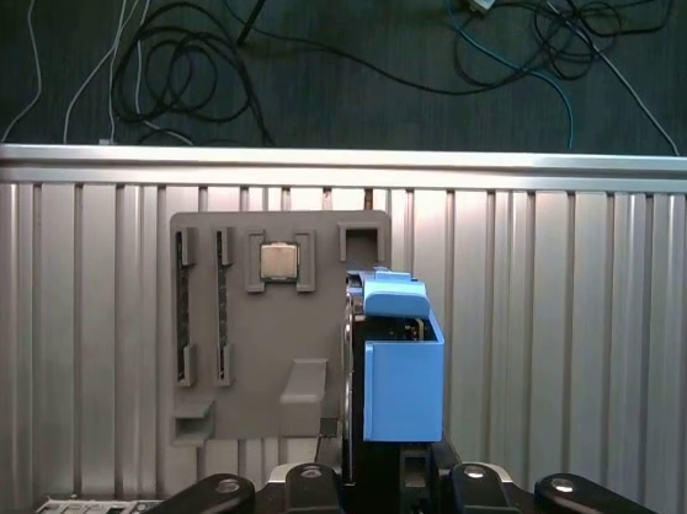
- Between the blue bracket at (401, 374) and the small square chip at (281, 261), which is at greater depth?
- the small square chip
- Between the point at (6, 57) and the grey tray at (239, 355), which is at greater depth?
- the point at (6, 57)
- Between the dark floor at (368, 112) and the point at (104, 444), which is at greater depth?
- the dark floor at (368, 112)
